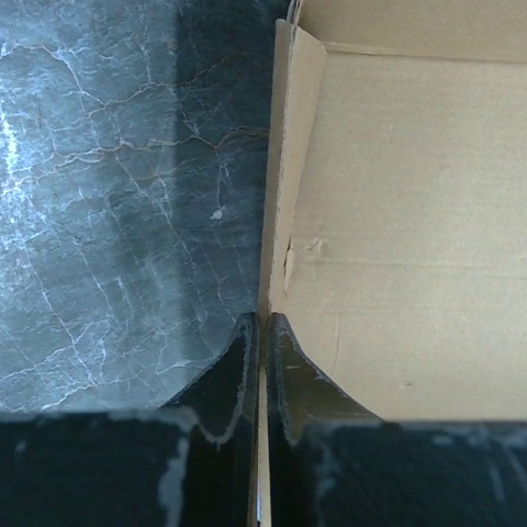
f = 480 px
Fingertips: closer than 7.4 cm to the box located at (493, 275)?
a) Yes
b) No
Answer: b)
